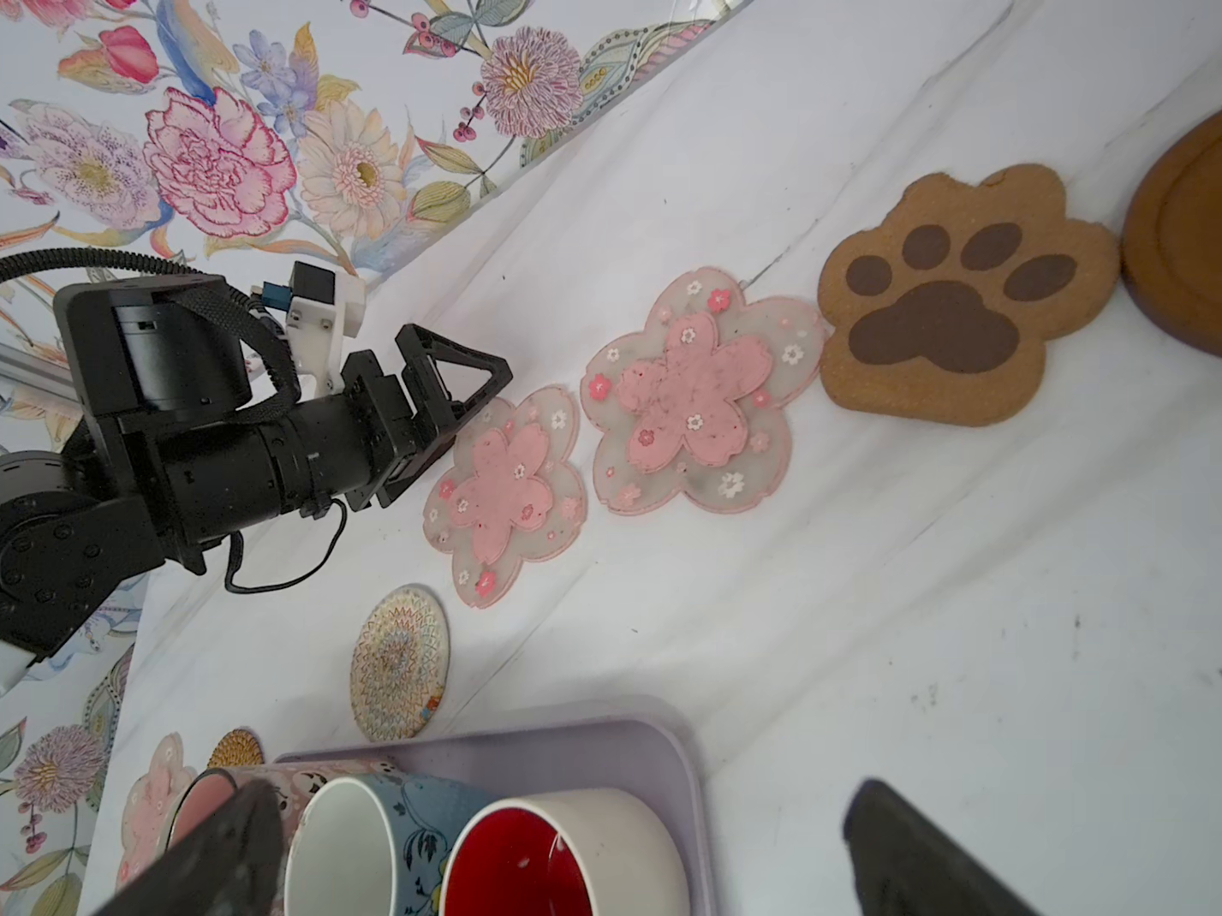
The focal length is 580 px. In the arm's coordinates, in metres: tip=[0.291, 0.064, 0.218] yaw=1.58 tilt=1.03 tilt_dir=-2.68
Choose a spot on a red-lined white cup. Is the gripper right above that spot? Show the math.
Red-lined white cup: at (564, 886)
Going straight down, the gripper lands at: (831, 775)
Error right in the picture ~ -0.133 m
Error up in the picture ~ -0.048 m
Picture right, in the arm's axes = (cos(yaw), sin(yaw)) = (cos(1.58), sin(1.58)) = (-0.009, 1.000)
Picture up, in the arm's axes = (-sin(yaw), cos(yaw)) = (-1.000, -0.009)
Move = error right * picture right + error up * picture up = -0.133 * (-0.009, 1.000) + (-0.048) * (-1.000, -0.009) = (0.049, -0.133) m
Target = tip + move = (0.291, 0.064) + (0.049, -0.133) = (0.340, -0.069) m
Length of the move = sqrt(0.049**2 + (-0.133)**2) = 0.142 m
Lined up (within 0.02 m)? 0.142 >= 0.02, so no
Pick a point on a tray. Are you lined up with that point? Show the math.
Tray: at (627, 754)
Going straight down, the gripper lands at: (831, 775)
Error right in the picture ~ -0.097 m
Error up in the picture ~ 0.009 m
Picture right, in the arm's axes = (cos(yaw), sin(yaw)) = (cos(1.58), sin(1.58)) = (-0.009, 1.000)
Picture up, in the arm's axes = (-sin(yaw), cos(yaw)) = (-1.000, -0.009)
Move = error right * picture right + error up * picture up = -0.097 * (-0.009, 1.000) + 0.009 * (-1.000, -0.009) = (-0.008, -0.097) m
Target = tip + move = (0.291, 0.064) + (-0.008, -0.097) = (0.283, -0.033) m
Length of the move = sqrt((-0.008)**2 + (-0.097)**2) = 0.097 m
Lined up (within 0.02 m)? 0.097 >= 0.02, so no
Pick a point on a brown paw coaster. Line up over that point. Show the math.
Brown paw coaster: at (952, 290)
Going straight down, the gripper lands at: (831, 775)
Error right in the picture ~ 0.092 m
Error up in the picture ~ 0.194 m
Picture right, in the arm's axes = (cos(yaw), sin(yaw)) = (cos(1.58), sin(1.58)) = (-0.009, 1.000)
Picture up, in the arm's axes = (-sin(yaw), cos(yaw)) = (-1.000, -0.009)
Move = error right * picture right + error up * picture up = 0.092 * (-0.009, 1.000) + 0.194 * (-1.000, -0.009) = (-0.195, 0.090) m
Target = tip + move = (0.291, 0.064) + (-0.195, 0.090) = (0.096, 0.154) m
Length of the move = sqrt((-0.195)**2 + 0.090**2) = 0.215 m
Lined up before moving (within 0.02 m)? 0.215 >= 0.02, so no
